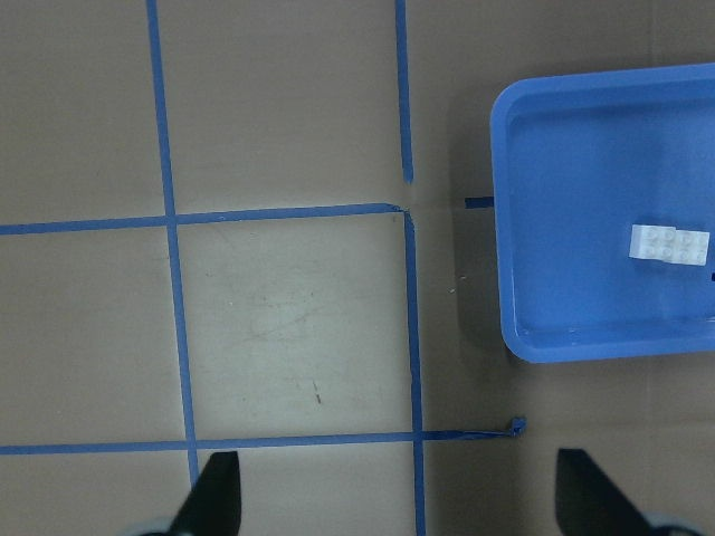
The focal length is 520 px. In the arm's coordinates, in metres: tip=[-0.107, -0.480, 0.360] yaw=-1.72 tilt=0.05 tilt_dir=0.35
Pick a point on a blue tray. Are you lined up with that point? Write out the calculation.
Blue tray: pixel (599, 153)
Spot straight below the gripper: (383, 300)
Gap right in the picture ≈ 0.212 m
Gap up in the picture ≈ 0.142 m
Picture right, in the arm's axes = (cos(yaw), sin(yaw)) = (cos(-1.72), sin(-1.72)) = (-0.149, -0.989)
Picture up, in the arm's axes = (-sin(yaw), cos(yaw)) = (0.989, -0.149)
Move = gap right × picture right + gap up × picture up = 0.212 × (-0.149, -0.989) + 0.142 × (0.989, -0.149) = (0.109, -0.231) m
Goal = tip + move = (-0.107, -0.480) + (0.109, -0.231) = (0.002, -0.711) m
Distance to move = √(0.109² + (-0.231)²) = 0.255 m
Lined up (within 0.02 m)? 0.255 ≥ 0.02, so no
